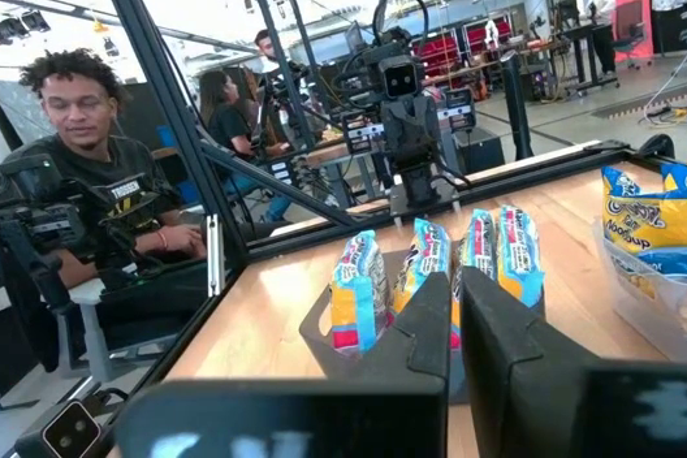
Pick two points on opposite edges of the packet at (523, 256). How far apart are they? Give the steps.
True size: about 3.1 cm
Edges: (496, 258), (539, 255)
Size in pixels = sqrt((539 - 496)^2 + (258 - 255)^2) = 43 px
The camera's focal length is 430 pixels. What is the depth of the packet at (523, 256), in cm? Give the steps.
Depth = focal length * true size / size in pixels = 430 * 3.1 / 43 = 31.0 cm
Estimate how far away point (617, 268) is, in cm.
35.0
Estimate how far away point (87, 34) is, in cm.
348.2
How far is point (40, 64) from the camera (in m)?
0.990
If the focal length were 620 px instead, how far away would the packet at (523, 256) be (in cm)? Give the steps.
Depth = focal length * true size / size in pixels = 620 * 3.1 / 43 = 44.7 cm
